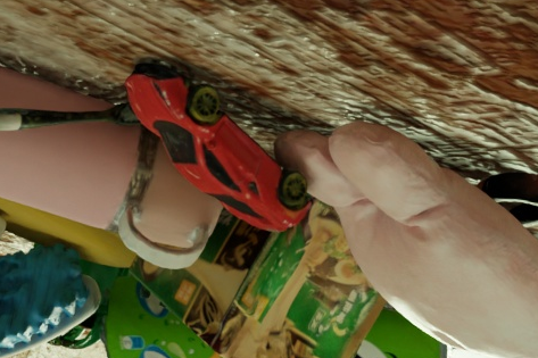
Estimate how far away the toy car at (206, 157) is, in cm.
48.6
